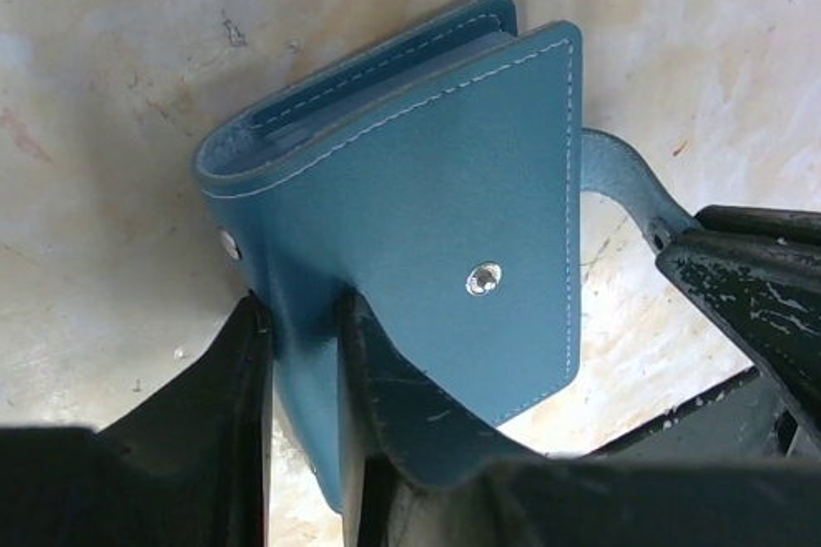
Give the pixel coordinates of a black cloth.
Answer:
I can't tell, because I don't see any black cloth.
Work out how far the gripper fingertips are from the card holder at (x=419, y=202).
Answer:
I estimate 3.3 centimeters.
